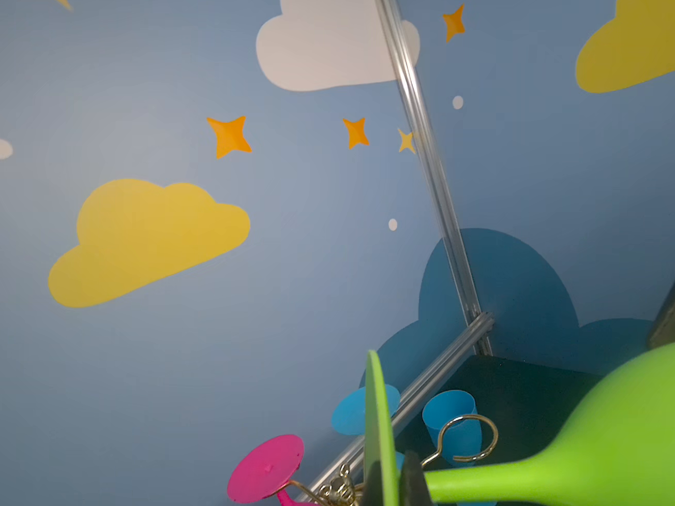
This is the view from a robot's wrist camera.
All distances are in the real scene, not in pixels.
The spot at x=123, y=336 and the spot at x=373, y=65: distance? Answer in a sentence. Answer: My estimate is 648 millimeters.
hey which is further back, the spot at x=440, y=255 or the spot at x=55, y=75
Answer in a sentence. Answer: I think the spot at x=440, y=255.
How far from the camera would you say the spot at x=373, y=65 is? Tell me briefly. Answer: 762 millimeters or so.
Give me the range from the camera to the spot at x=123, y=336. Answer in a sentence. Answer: I'd estimate 495 millimeters.
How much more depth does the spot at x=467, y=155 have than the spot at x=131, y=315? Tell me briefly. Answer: 260 millimeters.
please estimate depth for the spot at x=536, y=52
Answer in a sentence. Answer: It's about 591 millimeters away.
